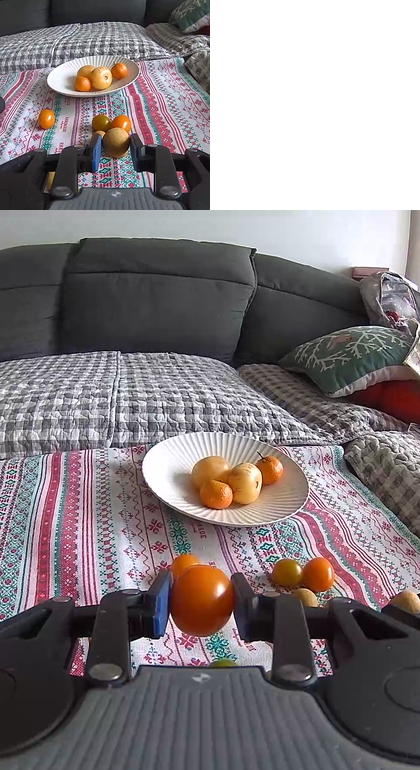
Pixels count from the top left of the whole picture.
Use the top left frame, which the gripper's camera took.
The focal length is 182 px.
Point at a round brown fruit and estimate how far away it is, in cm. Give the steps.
Pixel: (115, 142)
Edge pixels: (116, 127), (116, 158)
Apparent size = 158 - 127 = 31 px
True size ≈ 2.5 cm
Depth = focal length * true size / apparent size = 182 * 2.5 / 31 = 14.7 cm
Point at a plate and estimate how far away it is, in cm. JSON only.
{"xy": [61, 79], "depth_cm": 42.4}
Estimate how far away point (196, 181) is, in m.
0.067
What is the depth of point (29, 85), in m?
0.452
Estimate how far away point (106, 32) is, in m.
0.756
